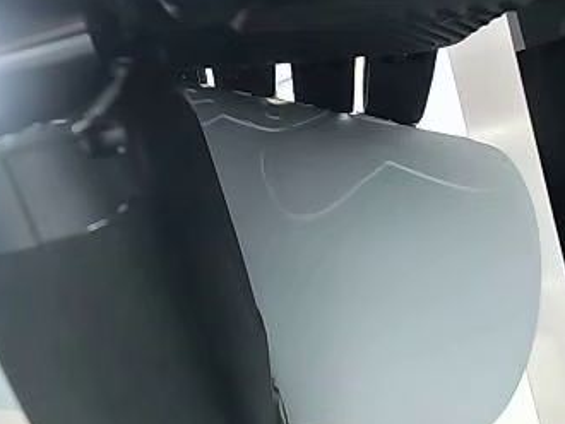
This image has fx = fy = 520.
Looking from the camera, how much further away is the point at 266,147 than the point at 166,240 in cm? 2.9
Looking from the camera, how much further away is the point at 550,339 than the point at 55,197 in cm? 28.4
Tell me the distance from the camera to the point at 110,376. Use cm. 7.0
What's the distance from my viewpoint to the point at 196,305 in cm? 7.1
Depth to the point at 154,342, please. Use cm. 7.0
